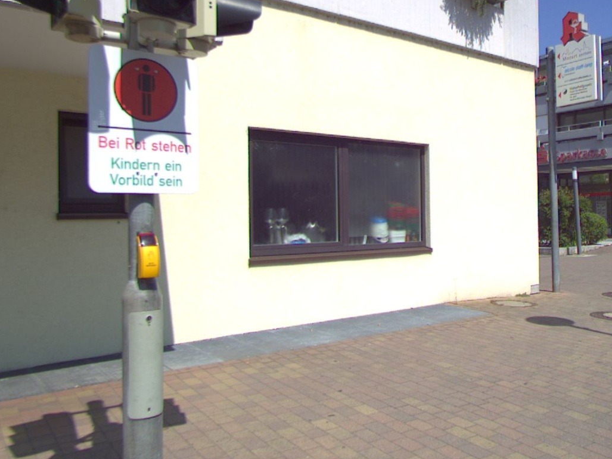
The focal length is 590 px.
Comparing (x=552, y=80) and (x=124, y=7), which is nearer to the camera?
(x=124, y=7)

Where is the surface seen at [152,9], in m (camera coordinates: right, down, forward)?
(-0.58, -0.82, 2.38)

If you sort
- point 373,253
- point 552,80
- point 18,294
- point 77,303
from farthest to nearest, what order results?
1. point 552,80
2. point 373,253
3. point 77,303
4. point 18,294

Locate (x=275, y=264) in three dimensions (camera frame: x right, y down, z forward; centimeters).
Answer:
(-35, 41, 726)

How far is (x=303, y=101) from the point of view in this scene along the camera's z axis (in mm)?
7435

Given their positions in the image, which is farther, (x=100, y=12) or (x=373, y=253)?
(x=373, y=253)

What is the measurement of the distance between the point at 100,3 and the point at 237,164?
14.6 ft

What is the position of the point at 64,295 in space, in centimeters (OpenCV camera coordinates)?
(-226, 60, 606)

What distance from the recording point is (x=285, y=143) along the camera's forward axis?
7.41 m

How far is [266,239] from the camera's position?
24.4ft

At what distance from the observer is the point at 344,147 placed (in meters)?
7.89

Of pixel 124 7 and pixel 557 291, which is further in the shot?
pixel 557 291

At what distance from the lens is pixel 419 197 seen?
28.6 ft

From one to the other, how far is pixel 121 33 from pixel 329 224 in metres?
5.44

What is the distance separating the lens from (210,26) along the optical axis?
2.66 metres

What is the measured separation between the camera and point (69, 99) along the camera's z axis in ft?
19.9

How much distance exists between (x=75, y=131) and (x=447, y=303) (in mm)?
5295

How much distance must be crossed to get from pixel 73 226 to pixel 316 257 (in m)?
2.74

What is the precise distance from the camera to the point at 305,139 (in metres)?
7.54

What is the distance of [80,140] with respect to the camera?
6.29m

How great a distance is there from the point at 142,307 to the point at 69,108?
79.3 inches

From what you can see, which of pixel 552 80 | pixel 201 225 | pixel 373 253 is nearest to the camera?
pixel 201 225

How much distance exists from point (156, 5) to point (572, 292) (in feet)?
30.4
